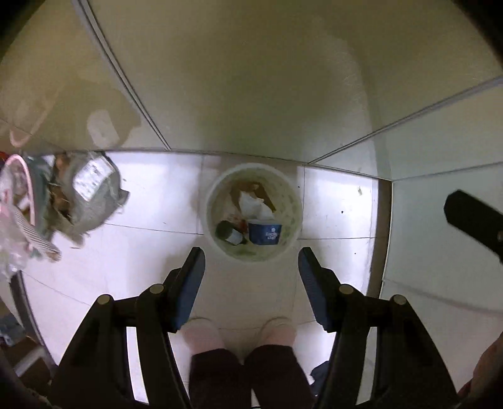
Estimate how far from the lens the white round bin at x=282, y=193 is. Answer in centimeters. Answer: 38.8
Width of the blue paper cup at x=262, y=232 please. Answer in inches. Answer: 2.5
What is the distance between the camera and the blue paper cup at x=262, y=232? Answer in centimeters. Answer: 38.2
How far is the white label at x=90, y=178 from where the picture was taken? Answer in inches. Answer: 14.7
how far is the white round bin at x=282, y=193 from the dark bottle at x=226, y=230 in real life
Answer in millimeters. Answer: 137
